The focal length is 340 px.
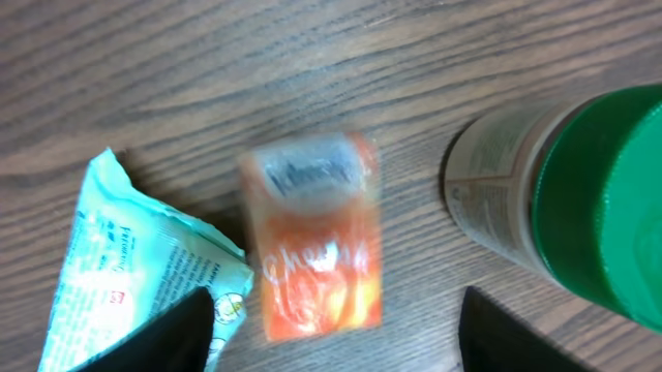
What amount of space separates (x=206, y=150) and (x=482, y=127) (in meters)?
0.118

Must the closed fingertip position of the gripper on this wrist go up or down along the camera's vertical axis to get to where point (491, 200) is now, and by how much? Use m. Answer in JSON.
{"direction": "up", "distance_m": 0.029}

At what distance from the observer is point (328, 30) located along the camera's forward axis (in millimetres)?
145

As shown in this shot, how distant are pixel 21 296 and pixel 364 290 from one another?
0.148 meters

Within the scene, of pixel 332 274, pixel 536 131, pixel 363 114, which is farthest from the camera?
pixel 363 114

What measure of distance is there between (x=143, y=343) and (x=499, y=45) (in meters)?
0.174

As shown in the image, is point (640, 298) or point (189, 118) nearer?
point (640, 298)

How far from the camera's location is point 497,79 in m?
0.157

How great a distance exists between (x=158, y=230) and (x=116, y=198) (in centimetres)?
2.0

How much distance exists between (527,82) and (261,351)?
181 mm

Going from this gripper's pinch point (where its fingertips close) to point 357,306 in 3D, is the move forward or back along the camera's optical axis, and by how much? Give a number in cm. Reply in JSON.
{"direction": "forward", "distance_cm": 3.9}

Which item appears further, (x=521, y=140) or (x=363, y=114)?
(x=363, y=114)

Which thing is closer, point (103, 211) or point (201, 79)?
point (103, 211)

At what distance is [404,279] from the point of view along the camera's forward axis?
164mm

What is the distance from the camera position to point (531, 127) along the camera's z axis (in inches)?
4.25

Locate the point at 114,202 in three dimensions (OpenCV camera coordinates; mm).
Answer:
(-77, 5, 119)

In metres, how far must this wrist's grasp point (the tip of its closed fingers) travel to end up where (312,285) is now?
0.033

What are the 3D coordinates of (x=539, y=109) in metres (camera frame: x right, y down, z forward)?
(0.071, -0.027, 0.114)

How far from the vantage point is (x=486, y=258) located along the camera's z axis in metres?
0.167

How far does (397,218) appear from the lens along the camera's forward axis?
0.523 feet

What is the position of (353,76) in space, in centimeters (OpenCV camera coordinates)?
(0.9, -4.9, 14.9)

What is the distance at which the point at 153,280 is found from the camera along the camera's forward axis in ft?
0.387

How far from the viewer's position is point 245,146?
0.147 metres

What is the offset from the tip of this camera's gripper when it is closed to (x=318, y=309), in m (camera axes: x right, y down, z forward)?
(-0.004, 0.014, 0.035)

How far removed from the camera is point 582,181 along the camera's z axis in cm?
8.3

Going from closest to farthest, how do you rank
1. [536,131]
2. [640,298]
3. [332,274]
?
[640,298] < [536,131] < [332,274]

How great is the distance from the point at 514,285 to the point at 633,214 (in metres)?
0.105
